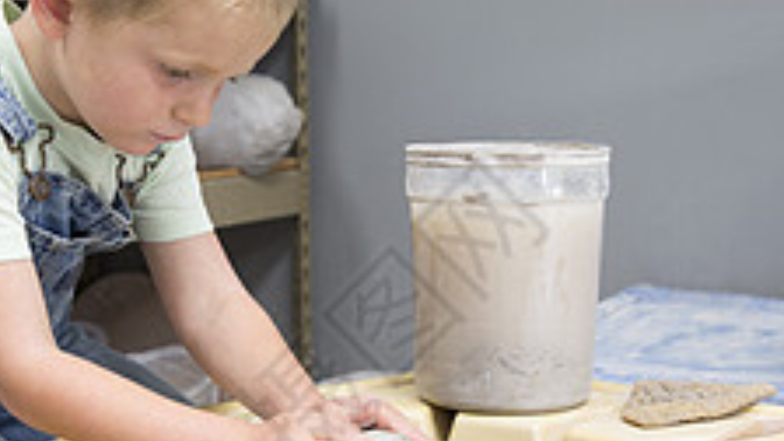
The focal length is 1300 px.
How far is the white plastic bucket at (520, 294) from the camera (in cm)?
105.8
